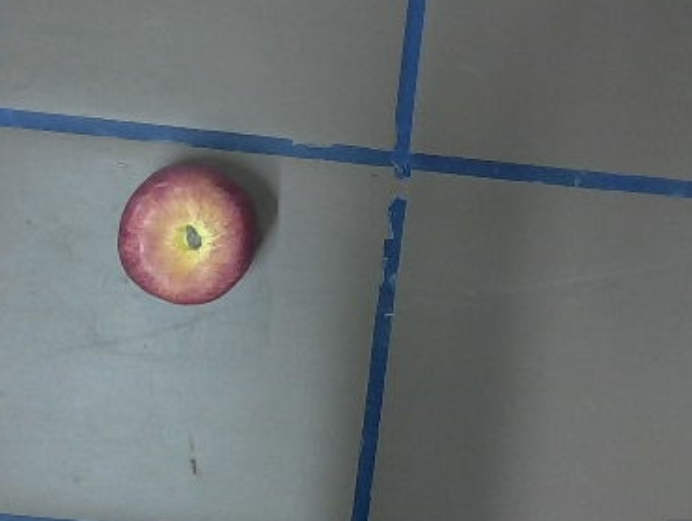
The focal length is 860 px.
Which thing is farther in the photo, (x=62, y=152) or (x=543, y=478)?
(x=543, y=478)

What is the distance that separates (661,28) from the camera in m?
0.496

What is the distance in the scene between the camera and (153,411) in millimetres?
514

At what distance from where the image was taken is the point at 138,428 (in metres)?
0.515

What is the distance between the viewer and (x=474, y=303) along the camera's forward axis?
0.515 meters

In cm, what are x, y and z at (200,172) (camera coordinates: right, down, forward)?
(-7.5, -4.6, 44.6)

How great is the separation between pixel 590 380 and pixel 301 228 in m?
0.197

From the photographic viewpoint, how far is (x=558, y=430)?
531 mm

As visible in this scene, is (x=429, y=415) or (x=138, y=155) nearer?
(x=138, y=155)

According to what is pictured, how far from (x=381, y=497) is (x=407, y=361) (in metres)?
0.086

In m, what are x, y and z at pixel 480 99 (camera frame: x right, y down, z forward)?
(0.077, -0.092, 0.496)

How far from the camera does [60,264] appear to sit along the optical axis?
0.497 m

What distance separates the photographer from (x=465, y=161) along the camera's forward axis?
19.75 inches

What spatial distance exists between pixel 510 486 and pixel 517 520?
0.073 feet

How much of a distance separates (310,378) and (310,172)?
0.122 m

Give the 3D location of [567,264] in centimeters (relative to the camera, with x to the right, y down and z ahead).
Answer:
(13.1, 0.2, 51.5)

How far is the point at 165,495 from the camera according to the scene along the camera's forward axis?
52.2 centimetres

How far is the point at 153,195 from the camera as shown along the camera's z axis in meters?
0.435

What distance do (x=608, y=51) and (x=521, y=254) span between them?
127mm

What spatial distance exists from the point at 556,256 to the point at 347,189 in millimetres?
130
